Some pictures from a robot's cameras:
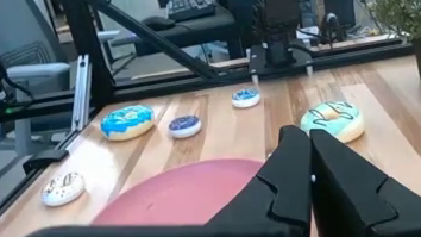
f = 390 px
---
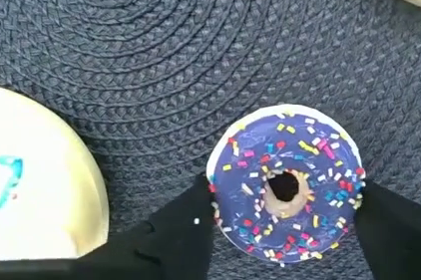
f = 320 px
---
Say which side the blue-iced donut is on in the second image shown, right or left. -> right
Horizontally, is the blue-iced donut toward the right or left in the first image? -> left
